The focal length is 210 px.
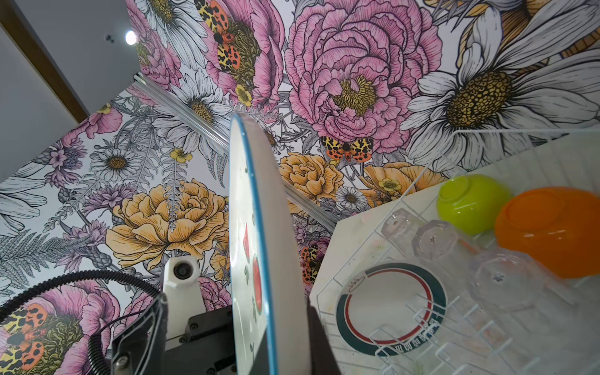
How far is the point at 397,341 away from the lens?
366mm

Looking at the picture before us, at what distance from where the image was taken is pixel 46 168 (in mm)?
607

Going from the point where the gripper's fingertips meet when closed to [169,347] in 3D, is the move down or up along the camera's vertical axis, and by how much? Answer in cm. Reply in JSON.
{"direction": "down", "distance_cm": 8.2}

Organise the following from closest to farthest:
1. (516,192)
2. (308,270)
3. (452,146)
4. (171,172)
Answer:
(516,192), (452,146), (171,172), (308,270)

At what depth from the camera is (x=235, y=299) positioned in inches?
8.98

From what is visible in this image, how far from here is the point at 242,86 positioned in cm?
61.8

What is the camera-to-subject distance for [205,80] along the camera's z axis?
2.190 ft

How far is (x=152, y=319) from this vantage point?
14.9cm

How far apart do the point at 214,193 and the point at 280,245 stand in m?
0.79

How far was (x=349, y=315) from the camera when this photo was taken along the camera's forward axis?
1.163 feet

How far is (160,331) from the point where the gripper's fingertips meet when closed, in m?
0.11

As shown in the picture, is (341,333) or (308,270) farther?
(308,270)

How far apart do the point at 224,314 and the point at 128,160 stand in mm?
704

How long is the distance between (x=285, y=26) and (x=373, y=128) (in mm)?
292

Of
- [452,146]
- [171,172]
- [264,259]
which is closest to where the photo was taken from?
[264,259]

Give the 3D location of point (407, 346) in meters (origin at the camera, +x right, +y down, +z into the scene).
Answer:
(0.199, 0.242, 0.367)

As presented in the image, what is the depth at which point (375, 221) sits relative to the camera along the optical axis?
2.192 feet

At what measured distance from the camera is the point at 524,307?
204 mm

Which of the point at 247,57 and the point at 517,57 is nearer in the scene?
the point at 517,57

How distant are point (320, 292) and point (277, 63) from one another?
64.9 cm

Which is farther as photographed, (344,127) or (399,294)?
(344,127)

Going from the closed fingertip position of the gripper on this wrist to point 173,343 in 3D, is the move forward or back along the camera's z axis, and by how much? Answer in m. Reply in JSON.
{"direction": "forward", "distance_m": 0.111}

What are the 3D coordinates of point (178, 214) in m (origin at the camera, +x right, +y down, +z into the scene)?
(-0.396, 0.053, 0.722)

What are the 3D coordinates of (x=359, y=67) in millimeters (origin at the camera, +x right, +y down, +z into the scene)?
(137, -255, 435)

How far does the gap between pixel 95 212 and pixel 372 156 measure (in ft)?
2.72

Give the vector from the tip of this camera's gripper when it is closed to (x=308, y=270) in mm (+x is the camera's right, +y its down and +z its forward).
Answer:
(61, 225, 768)

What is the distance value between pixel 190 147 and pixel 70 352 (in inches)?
24.84
